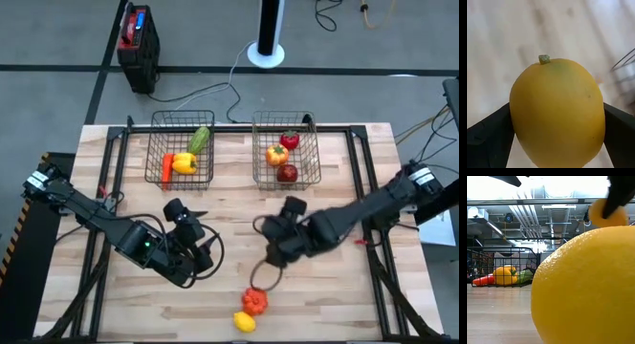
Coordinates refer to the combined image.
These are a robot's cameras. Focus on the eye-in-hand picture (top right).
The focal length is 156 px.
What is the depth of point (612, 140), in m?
0.09
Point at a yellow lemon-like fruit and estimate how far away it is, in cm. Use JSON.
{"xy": [557, 113], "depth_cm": 7.4}
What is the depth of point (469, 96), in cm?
23.6
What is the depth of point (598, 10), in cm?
32.4
